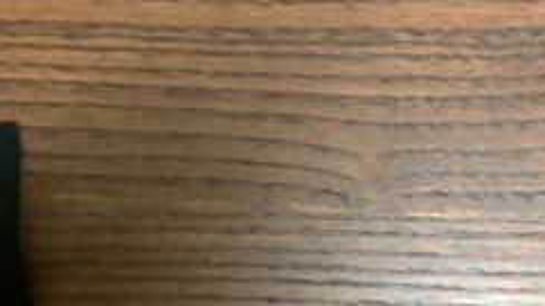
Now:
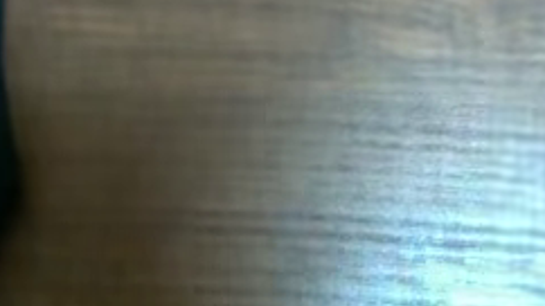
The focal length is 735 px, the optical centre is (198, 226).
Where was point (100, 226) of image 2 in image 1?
out of view
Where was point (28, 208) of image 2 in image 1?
out of view
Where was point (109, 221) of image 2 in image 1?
out of view
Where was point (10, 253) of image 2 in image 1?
out of view
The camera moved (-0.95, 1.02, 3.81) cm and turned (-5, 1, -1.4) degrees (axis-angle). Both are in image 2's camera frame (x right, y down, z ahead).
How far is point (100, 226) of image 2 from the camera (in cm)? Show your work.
Match in image 1: out of view, so can't triangulate
Depth by eye: about 10.4 cm
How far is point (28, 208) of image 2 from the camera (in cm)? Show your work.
Match in image 1: out of view, so can't triangulate
Depth by eye: about 10.5 cm
